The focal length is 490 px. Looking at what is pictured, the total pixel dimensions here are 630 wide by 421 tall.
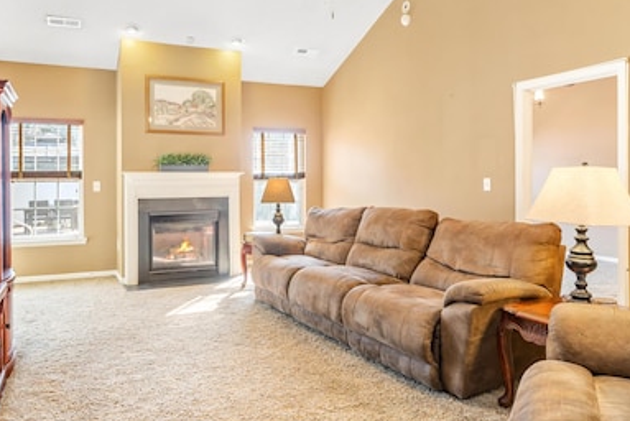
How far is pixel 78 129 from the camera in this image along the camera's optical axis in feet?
20.5

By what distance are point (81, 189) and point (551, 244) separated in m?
5.51

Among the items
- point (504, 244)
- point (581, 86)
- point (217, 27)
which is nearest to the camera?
point (504, 244)

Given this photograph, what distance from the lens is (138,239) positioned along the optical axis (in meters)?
5.83

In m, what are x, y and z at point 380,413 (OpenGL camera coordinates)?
(0.34, -1.07, -2.67)

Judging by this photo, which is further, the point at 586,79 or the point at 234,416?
the point at 586,79

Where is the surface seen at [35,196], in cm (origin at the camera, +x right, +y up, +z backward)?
(-353, 18, -608)

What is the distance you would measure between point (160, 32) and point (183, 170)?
1.65 m

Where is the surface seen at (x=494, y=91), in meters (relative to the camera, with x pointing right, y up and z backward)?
(1.64, 1.10, -4.55)

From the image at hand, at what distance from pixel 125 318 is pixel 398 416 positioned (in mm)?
2841

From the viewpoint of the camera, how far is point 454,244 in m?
3.64

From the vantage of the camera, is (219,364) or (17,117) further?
(17,117)

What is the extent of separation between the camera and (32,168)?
601 centimetres

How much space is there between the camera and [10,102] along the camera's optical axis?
121 inches

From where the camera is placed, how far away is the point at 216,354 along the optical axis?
140 inches

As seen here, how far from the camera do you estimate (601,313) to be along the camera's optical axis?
6.84 feet

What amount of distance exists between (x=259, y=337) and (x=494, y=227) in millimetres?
1955

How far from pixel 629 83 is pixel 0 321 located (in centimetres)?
443

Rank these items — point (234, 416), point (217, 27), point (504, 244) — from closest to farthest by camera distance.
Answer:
point (234, 416) < point (504, 244) < point (217, 27)

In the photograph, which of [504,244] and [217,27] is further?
[217,27]

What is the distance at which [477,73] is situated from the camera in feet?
15.4

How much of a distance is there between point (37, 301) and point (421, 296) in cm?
399

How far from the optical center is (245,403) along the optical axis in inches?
109
